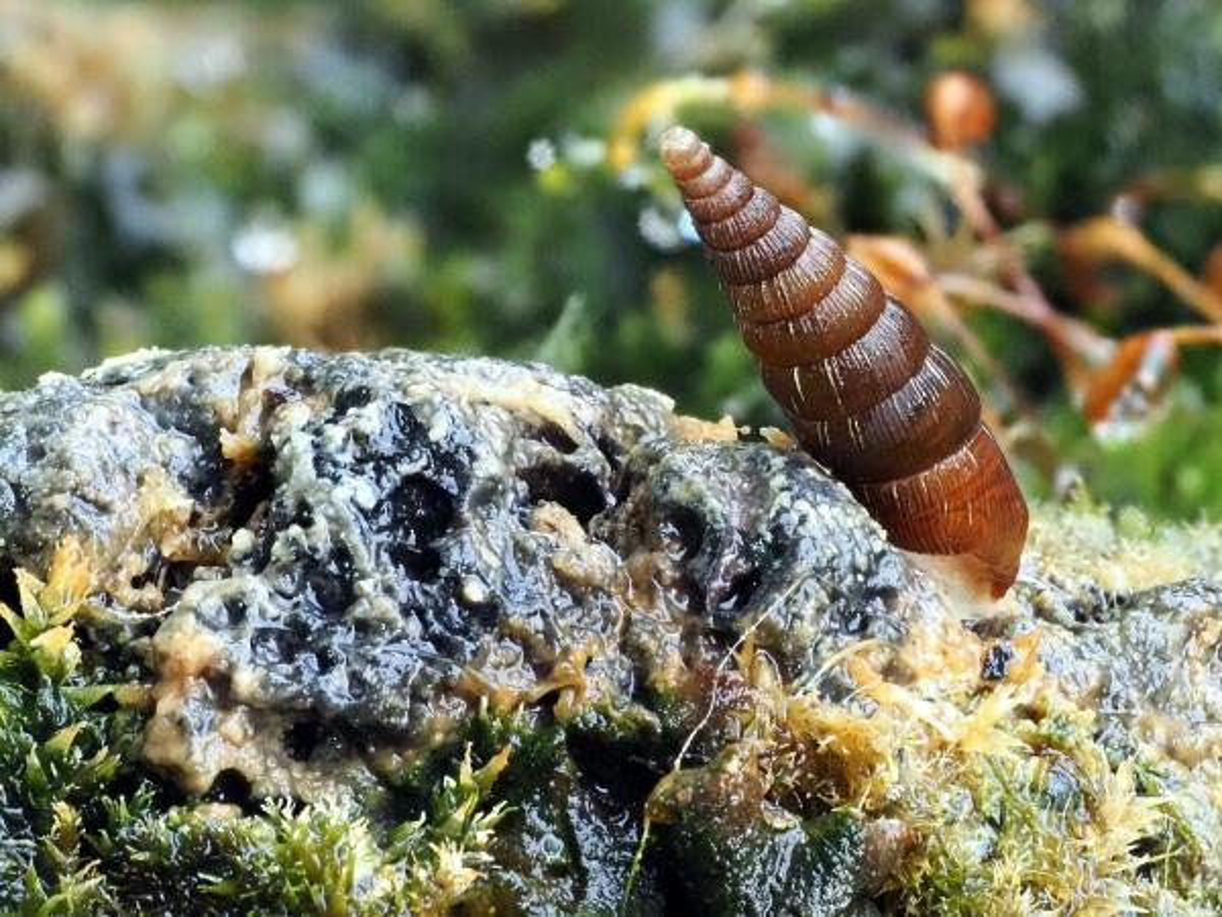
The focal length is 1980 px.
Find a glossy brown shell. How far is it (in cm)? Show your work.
Position in the image: (858, 375)
Opposite edges: (667, 131), (1013, 579)
Size in pixels = sqrt((1013 - 667)^2 + (579 - 131)^2) = 566 px
True size ≈ 1.2 cm
Distance = focal length * true size / size in pixels = 1980 * 1.2 / 566 = 4.2 cm
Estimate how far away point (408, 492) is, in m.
0.040
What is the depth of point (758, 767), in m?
0.038
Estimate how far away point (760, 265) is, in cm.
4.1
